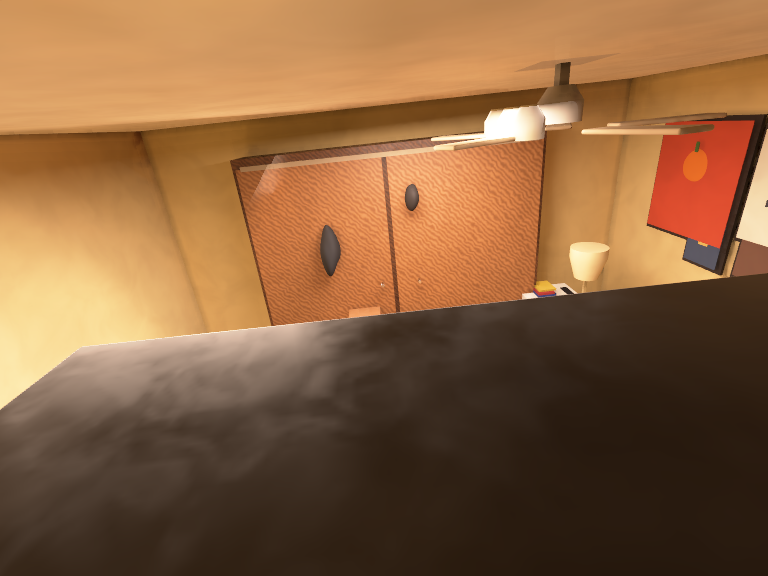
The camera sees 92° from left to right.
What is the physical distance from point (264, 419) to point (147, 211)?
3.810m

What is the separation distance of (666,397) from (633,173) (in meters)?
4.073

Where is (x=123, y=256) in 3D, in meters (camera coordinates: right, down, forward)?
(-2.026, -0.245, 2.908)

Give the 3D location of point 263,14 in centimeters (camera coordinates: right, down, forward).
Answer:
(-16.2, -36.8, 50.4)

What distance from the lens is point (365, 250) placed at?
3375 mm

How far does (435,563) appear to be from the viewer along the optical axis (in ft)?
0.272

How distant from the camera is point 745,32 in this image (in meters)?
1.182

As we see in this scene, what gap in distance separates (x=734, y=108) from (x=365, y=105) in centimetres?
251.4

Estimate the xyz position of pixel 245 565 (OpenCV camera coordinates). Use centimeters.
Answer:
(-3.2, 6.4, 8.7)

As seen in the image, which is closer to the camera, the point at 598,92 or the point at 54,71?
the point at 54,71

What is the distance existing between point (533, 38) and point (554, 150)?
2.970 meters

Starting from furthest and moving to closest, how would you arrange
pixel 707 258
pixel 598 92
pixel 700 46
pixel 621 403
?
pixel 598 92 → pixel 707 258 → pixel 700 46 → pixel 621 403

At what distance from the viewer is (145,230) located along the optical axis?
3218 mm

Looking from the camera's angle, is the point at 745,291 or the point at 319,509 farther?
the point at 745,291

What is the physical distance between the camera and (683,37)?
114.4 cm

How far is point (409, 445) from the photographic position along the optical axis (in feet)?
0.374

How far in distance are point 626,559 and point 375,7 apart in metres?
0.638

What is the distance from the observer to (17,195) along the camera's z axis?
2.098 metres

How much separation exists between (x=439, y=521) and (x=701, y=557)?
2.16 inches

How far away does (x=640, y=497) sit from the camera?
9.2 centimetres

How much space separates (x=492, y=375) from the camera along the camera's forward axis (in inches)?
5.52

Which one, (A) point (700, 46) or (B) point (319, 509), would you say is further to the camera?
(A) point (700, 46)

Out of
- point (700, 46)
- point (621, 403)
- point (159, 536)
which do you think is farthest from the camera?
point (700, 46)
